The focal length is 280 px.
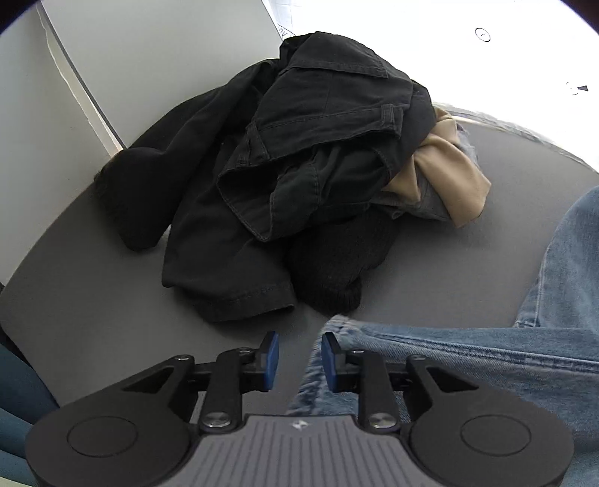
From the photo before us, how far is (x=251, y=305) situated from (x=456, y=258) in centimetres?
20.5

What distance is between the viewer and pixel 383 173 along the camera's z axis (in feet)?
0.716

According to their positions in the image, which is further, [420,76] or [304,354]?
[420,76]

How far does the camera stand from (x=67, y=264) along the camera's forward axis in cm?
30.6

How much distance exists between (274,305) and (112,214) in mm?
287

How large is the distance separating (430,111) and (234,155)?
219 mm

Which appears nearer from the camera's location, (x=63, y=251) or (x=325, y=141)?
(x=325, y=141)

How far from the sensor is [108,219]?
13.62 inches

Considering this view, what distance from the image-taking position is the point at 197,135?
27.3 centimetres

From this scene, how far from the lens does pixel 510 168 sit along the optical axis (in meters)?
0.312

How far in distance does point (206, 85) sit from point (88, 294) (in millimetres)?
354

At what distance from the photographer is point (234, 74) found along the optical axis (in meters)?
0.351

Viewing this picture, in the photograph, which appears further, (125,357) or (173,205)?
(173,205)

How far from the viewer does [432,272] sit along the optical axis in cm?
24.7

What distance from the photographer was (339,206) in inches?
8.99

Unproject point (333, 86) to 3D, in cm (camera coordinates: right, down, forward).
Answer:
(3.7, -19.6, 24.7)

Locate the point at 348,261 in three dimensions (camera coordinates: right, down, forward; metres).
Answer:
(0.042, -0.008, 0.234)

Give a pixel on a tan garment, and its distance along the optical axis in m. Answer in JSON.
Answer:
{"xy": [445, 175], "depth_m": 0.227}
